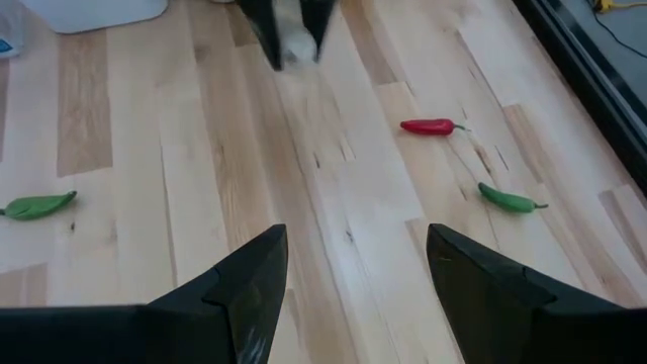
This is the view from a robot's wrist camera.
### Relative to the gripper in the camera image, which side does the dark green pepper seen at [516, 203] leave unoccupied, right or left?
left

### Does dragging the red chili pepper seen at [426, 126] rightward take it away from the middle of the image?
yes

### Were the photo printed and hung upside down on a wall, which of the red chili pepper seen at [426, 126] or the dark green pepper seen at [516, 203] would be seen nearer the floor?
the red chili pepper

